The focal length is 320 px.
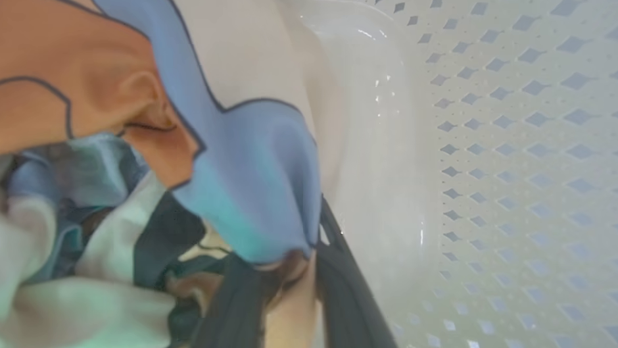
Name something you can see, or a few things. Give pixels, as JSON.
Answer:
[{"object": "clothes", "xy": [79, 69]}]

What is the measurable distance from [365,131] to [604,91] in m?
0.084

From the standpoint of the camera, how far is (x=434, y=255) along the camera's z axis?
14.2 centimetres

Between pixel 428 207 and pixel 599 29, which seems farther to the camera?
pixel 428 207

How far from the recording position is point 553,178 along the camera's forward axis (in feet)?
0.312

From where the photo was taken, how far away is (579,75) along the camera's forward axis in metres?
0.078

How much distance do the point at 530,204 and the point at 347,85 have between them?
81 mm

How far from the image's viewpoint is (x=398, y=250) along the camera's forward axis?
0.487ft

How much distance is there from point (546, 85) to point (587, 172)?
0.085ft

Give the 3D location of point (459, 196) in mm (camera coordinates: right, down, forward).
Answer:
(60, 9, 129)

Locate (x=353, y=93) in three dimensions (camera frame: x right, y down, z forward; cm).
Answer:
(2.0, -3.6, 14.1)

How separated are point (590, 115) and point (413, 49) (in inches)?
2.50

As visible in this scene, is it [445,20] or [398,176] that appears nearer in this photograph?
[445,20]

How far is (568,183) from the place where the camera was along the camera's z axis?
0.299 ft

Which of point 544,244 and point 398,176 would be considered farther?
point 398,176

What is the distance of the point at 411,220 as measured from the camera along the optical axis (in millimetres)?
145

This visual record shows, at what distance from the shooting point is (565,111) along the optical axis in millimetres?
85

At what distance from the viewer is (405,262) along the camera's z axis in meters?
0.148
